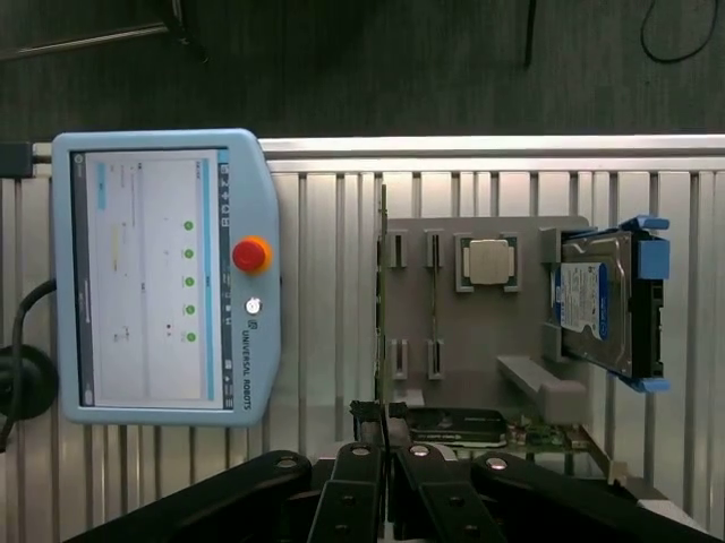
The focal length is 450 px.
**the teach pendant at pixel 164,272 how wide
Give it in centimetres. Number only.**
23

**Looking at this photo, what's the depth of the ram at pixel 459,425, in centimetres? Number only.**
40

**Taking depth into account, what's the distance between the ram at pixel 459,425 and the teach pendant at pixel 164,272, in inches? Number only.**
13

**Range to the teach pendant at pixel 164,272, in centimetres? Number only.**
45

